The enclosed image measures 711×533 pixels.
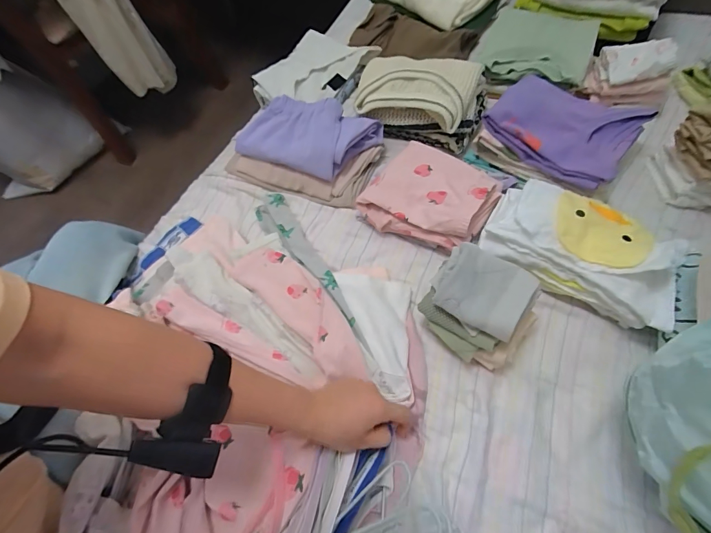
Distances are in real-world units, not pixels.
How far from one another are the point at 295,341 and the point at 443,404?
0.658 ft

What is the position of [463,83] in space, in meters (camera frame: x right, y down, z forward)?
(0.180, -0.305, 0.605)

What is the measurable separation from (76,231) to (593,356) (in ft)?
2.57

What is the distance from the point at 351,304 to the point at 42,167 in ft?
4.69

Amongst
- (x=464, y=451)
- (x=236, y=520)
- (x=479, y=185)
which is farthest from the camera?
(x=479, y=185)

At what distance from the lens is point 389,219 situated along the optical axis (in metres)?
0.55

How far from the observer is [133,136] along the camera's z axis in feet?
5.16

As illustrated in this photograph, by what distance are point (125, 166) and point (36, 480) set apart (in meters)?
1.38

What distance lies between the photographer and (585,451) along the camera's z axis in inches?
16.22

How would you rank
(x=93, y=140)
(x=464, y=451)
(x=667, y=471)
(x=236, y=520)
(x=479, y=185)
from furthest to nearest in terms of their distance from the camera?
(x=93, y=140) → (x=479, y=185) → (x=464, y=451) → (x=236, y=520) → (x=667, y=471)

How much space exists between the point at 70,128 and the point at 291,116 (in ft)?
3.70

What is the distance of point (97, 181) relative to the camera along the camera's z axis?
1.40 m

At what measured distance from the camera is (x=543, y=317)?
491 millimetres

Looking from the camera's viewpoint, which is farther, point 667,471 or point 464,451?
point 464,451

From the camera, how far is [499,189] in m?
0.55

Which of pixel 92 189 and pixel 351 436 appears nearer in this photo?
pixel 351 436

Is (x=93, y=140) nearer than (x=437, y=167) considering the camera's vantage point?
No

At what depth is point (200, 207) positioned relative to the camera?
2.136ft

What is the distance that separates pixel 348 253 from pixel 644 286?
38.2cm

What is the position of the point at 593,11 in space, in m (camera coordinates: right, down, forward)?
(0.432, -0.463, 0.660)

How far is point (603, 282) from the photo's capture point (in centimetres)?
43.7

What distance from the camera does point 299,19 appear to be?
1.26m

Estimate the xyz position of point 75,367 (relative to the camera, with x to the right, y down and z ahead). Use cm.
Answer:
(-19.5, 7.0, 25.3)
